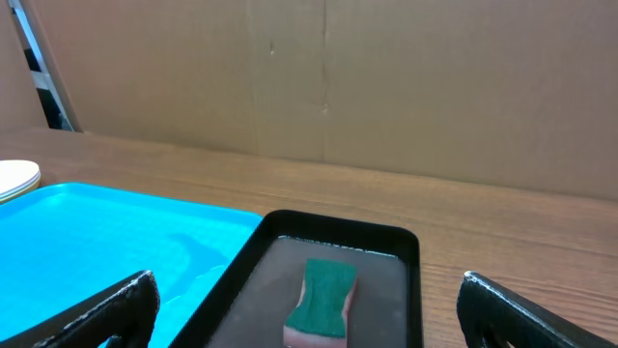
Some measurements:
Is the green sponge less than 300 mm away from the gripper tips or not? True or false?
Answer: true
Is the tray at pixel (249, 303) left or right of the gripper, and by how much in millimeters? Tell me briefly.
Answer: Something like 59 mm to the left.
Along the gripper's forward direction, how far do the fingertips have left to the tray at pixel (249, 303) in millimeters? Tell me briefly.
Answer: About 162 mm.
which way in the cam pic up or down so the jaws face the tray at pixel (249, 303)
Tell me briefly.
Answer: Down.
